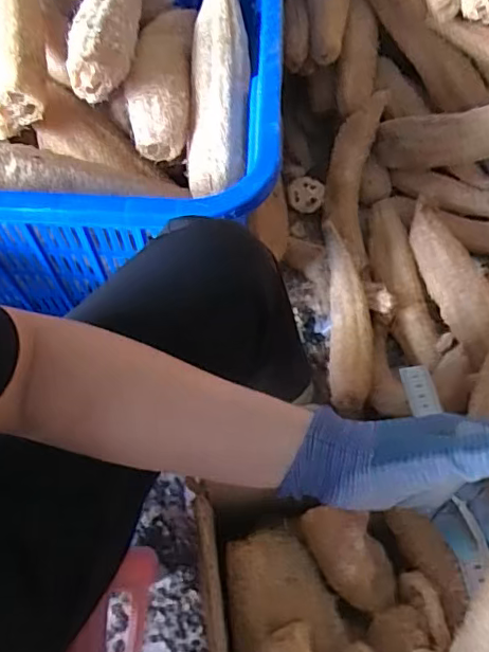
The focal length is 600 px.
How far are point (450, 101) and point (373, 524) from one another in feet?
2.64

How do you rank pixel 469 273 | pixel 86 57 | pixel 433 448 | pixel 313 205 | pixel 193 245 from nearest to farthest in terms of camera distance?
pixel 433 448
pixel 193 245
pixel 86 57
pixel 469 273
pixel 313 205

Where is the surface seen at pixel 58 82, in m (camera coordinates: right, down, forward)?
(-0.244, -0.321, 0.764)

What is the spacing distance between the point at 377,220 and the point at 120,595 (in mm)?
698

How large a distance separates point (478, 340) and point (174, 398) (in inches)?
21.84

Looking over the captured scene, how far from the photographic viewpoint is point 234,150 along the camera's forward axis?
2.246 ft

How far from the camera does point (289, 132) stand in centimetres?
115.2

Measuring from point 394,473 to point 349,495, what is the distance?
39 millimetres

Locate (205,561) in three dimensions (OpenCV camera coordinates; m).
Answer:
(-0.033, 0.195, 0.515)

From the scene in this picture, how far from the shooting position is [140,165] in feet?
2.52

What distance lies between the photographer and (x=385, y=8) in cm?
103.7

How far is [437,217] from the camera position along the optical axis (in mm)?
975

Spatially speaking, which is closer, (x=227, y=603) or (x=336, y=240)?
(x=227, y=603)

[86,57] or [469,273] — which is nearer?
[86,57]

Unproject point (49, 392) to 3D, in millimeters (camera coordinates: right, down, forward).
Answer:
(-126, 42, 387)

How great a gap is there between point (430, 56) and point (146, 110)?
62.9cm

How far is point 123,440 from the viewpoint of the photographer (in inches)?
15.48

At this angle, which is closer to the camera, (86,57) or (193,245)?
(193,245)

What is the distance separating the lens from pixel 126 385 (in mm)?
383

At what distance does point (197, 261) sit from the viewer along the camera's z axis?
0.50 m

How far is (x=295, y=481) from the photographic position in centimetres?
38.1

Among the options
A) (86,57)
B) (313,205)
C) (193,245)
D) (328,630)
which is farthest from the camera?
(313,205)

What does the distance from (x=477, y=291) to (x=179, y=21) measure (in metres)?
0.56
